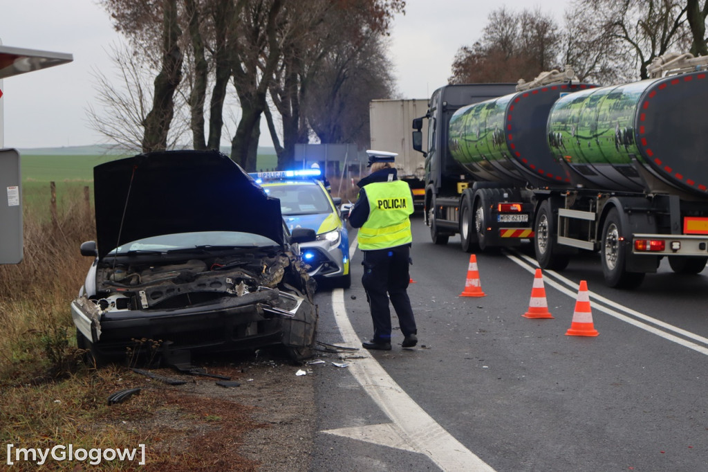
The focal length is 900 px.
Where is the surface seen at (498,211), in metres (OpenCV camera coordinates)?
(2.79, -0.47, 17.39)

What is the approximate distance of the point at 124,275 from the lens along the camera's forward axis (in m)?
7.59

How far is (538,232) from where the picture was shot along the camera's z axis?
16.1 metres

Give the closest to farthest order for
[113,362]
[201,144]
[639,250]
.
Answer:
[113,362] < [639,250] < [201,144]

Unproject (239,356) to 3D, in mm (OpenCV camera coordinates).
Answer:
(-999, 1047, 7891)

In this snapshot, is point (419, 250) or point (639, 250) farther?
point (419, 250)

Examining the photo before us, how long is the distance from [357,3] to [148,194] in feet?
88.8

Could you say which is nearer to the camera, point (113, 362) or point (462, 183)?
point (113, 362)

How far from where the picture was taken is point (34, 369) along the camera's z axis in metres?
7.43

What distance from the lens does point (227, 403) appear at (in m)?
6.11

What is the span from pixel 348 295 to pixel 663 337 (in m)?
4.62

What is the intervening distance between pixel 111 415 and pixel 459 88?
16.3 metres

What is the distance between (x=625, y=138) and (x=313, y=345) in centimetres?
620

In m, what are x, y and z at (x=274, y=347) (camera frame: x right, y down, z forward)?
(-0.68, 0.94, 7.67)

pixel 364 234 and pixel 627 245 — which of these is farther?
pixel 627 245

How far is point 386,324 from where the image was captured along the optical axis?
838 centimetres

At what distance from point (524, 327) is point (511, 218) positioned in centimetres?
785

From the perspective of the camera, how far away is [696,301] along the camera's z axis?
1168cm

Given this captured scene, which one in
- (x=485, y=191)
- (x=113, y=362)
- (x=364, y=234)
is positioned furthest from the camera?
(x=485, y=191)

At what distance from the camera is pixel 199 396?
247 inches

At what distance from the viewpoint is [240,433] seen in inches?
212

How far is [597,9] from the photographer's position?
36.3 meters

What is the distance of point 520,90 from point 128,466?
1466cm
